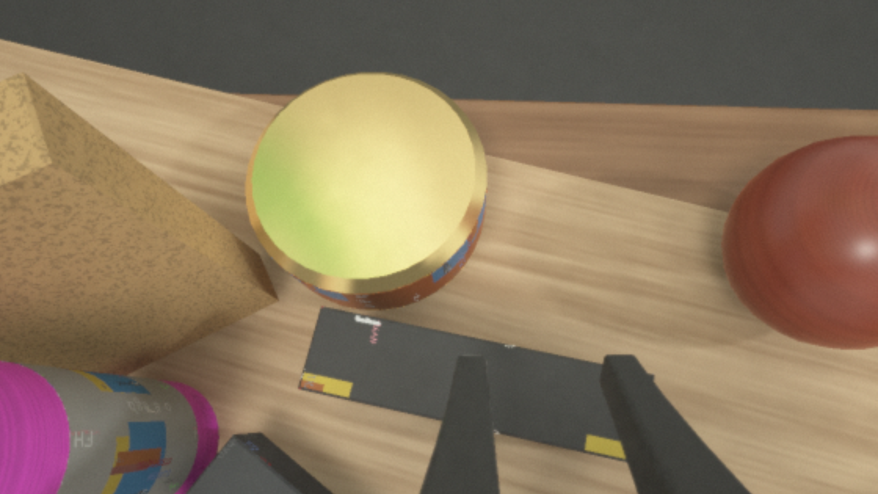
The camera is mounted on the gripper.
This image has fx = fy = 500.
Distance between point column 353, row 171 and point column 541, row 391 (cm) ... 9.6 cm
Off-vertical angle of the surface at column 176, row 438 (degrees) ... 0°
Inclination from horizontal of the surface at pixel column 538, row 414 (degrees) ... 0°
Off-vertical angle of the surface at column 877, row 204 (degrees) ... 67°
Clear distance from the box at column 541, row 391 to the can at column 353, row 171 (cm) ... 0.8 cm
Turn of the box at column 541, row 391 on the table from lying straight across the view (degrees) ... 12°
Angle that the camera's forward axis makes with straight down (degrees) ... 19°
